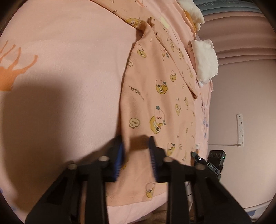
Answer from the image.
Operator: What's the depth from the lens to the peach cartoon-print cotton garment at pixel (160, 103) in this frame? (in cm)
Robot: around 18.2 cm
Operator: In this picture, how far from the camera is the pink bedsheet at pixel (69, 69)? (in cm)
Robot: around 8.0 cm
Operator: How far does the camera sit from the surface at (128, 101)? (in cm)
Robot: around 12.6 cm
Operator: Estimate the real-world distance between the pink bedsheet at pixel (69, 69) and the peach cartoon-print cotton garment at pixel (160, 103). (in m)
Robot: around 0.149 m
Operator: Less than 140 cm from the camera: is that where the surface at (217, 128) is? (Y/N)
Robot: Y
